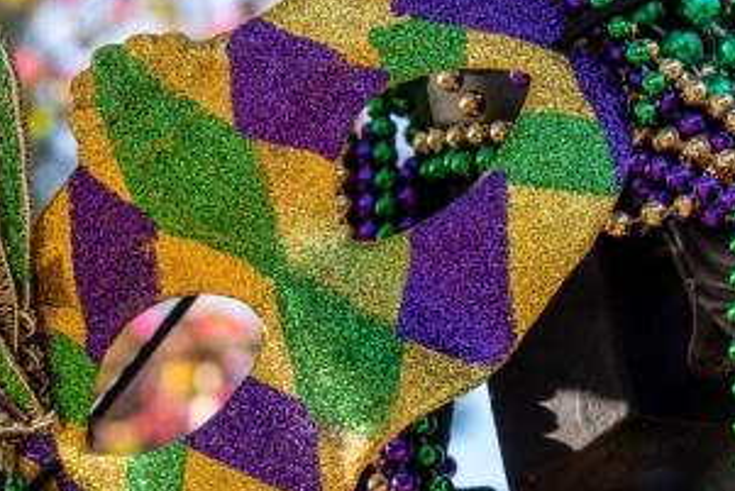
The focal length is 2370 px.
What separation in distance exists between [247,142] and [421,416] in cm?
17

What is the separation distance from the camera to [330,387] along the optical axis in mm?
1200

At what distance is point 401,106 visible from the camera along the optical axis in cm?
135

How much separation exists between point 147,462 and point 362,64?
9.2 inches

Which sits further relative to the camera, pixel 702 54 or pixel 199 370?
pixel 199 370

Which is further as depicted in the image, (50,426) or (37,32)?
(37,32)

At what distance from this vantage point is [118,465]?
122 centimetres

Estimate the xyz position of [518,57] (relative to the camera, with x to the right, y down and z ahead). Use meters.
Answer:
(0.08, -0.10, 1.22)

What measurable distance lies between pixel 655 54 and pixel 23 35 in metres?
3.16

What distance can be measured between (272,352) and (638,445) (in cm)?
20

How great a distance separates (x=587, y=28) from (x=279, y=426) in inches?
10.1

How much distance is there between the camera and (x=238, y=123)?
4.06ft

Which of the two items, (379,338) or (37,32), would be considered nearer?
(379,338)

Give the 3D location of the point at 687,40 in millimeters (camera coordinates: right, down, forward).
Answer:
(163, -104, 1218)

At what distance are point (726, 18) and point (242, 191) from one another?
0.27m

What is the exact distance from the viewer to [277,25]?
1249 millimetres

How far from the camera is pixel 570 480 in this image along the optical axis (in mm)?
1266

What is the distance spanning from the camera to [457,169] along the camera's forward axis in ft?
4.23

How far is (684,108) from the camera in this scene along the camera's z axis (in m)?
1.20

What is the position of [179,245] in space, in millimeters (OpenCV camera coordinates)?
(-98, 0, 1235)

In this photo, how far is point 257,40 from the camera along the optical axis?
1.25m
